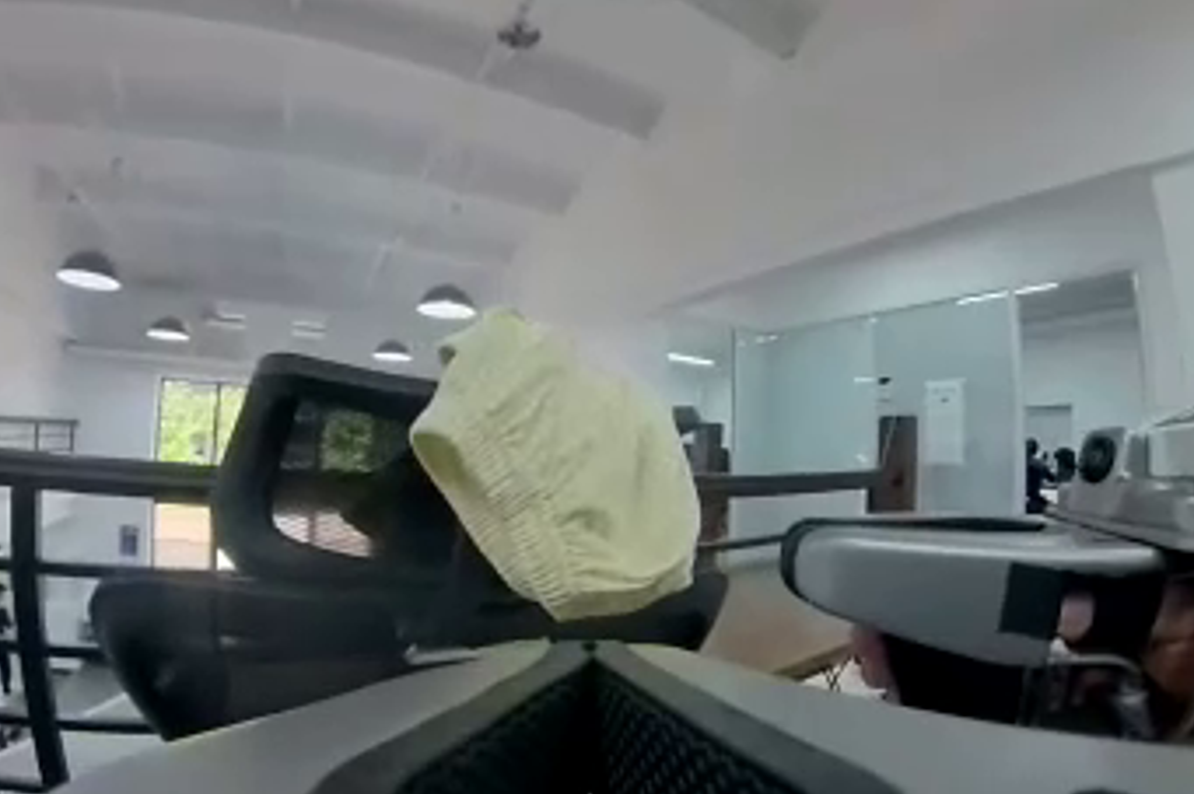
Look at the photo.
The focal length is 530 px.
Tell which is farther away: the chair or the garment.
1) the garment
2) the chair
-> 2)
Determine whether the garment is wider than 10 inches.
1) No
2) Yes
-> 1)
